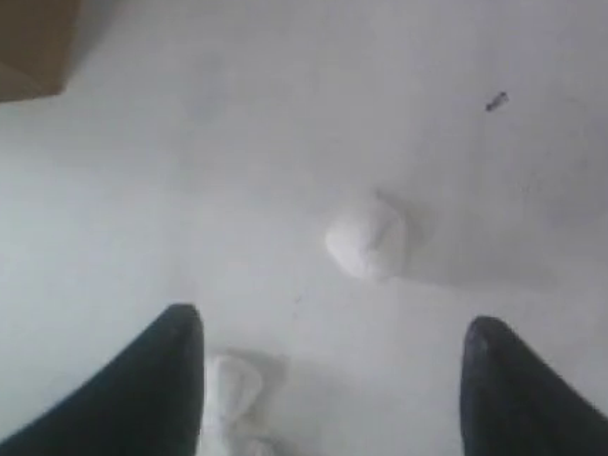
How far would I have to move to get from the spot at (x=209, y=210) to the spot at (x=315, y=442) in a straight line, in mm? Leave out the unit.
71
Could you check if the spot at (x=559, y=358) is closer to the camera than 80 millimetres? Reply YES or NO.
NO.
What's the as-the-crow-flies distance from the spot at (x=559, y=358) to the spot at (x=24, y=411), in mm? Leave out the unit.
149
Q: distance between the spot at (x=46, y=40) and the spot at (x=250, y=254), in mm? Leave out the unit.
77
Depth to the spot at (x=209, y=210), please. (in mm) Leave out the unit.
196
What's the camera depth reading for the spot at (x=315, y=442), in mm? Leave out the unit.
200
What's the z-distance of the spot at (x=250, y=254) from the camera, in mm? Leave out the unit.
197
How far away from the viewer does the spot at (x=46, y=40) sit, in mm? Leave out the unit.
178
